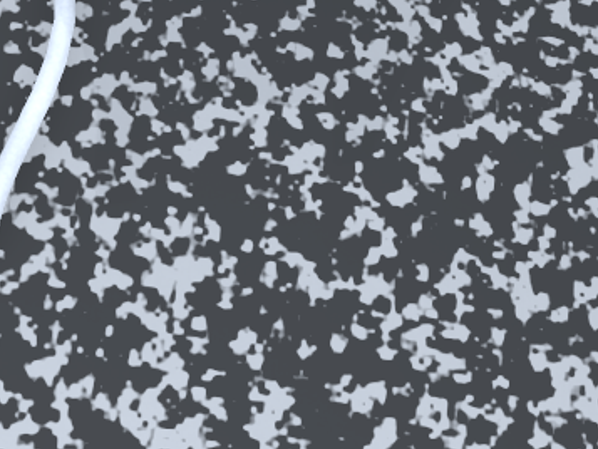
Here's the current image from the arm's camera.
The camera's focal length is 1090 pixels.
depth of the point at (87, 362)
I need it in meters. 0.191 m, roughly.
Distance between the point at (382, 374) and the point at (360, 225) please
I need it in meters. Close to 0.029 m.
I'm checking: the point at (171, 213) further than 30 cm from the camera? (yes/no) No.
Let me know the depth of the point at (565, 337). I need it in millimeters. Depth: 212 mm.
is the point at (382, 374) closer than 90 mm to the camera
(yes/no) No.
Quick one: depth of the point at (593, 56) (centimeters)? The camera is 23.3 cm from the point at (593, 56).
